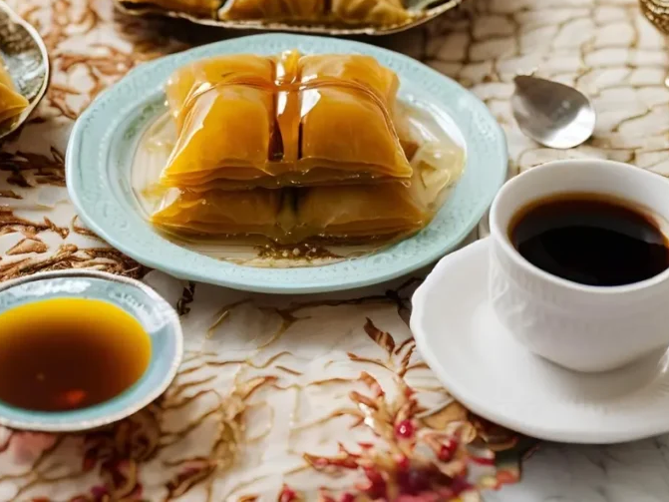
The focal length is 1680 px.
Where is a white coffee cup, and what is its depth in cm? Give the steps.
Location: (587, 306)
Endpoints: (565, 366), (620, 164)
Size in pixels = √((620 - 565)² + (366 - 164)²) = 209 px
Actual size ≈ 8.4 cm
Distance = focal length × actual size / size in pixels = 1680 × 8.4 / 209 = 67.5 cm
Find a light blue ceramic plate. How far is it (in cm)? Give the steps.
Location: (156, 251)
Endpoints: (67, 171), (504, 174)
Size in pixels = √((504 - 67)² + (174 - 171)²) = 437 px
Actual size ≈ 21.2 cm
Distance = focal length × actual size / size in pixels = 1680 × 21.2 / 437 = 81.5 cm
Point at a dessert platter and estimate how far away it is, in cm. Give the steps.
Location: (284, 163)
Endpoints: (67, 163), (504, 163)
Size in pixels = 504 - 67 = 437 px
Actual size ≈ 20.6 cm
Distance = focal length × actual size / size in pixels = 1680 × 20.6 / 437 = 79.2 cm
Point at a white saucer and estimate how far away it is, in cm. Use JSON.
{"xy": [562, 389], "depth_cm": 68.5}
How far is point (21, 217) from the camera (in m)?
0.824
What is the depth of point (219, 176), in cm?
78.2
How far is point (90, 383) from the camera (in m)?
0.694
